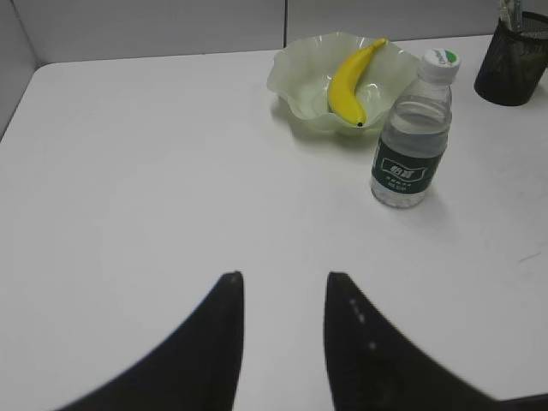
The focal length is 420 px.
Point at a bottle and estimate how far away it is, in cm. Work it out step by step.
Position in the image: (412, 145)
Edge pixels: (388, 204), (448, 50)
Size in the image = sqrt((448 - 388)**2 + (204 - 50)**2) = 165 px
Real size ~ 17.0 cm
Distance from the camera = focal length * real size / size in the image = 420 * 17.0 / 165 = 43.3 cm
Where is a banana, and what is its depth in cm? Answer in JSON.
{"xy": [345, 104], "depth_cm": 52.1}
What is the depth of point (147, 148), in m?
0.533
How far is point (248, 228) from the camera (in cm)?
44.7
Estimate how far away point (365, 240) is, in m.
0.437
